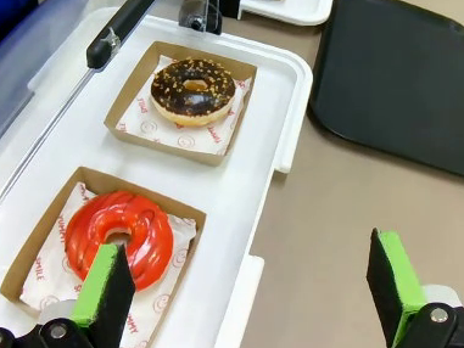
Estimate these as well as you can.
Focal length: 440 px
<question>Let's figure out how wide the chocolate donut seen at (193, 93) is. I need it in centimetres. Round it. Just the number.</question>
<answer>9</answer>
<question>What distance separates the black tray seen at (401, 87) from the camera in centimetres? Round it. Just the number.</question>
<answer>56</answer>
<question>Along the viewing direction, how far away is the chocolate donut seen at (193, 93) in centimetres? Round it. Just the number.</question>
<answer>48</answer>
